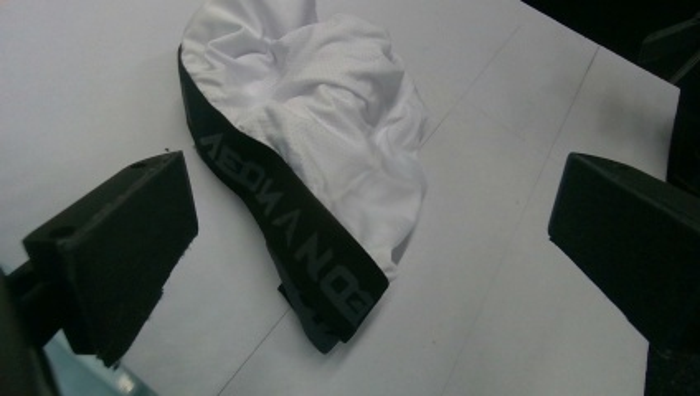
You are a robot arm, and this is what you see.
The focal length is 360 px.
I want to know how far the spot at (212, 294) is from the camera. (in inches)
7.5 inches
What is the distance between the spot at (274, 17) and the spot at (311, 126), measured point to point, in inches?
3.8 inches
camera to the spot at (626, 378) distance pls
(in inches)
8.8 inches
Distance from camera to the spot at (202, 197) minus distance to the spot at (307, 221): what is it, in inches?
1.5 inches
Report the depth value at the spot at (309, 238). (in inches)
6.9 inches
